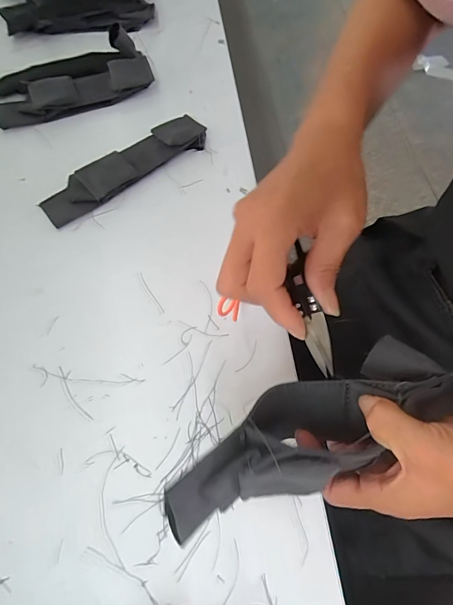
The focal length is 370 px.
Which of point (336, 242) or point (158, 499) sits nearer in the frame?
point (336, 242)

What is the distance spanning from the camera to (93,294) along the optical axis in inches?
13.96

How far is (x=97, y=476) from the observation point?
0.289 m

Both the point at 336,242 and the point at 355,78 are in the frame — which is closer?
the point at 336,242

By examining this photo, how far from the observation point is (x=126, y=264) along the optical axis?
1.192 feet

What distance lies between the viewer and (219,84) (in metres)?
0.468

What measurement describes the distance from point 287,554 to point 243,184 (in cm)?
33.9

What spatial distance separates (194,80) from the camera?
1.558 ft

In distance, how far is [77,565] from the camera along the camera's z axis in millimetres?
266

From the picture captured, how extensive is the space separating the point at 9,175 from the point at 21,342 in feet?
0.706

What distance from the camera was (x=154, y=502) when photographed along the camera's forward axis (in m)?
0.281

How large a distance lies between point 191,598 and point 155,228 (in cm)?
30.9

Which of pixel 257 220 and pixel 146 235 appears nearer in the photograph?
pixel 257 220

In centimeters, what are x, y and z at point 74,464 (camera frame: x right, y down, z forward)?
(-11.8, 12.5, 29.3)

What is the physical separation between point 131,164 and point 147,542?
354 mm

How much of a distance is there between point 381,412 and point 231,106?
1.264 feet

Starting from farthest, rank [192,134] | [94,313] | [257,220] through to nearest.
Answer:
1. [192,134]
2. [94,313]
3. [257,220]

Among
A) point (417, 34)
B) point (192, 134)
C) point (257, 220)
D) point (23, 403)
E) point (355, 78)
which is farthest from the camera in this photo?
point (192, 134)

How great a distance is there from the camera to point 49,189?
1.337 ft

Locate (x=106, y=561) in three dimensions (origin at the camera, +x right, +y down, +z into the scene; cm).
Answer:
(-8.5, 18.1, 26.7)

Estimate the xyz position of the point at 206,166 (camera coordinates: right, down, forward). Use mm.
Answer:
(-23, -155, 414)

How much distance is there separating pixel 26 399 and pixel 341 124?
31.5cm

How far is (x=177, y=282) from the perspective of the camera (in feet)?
1.158
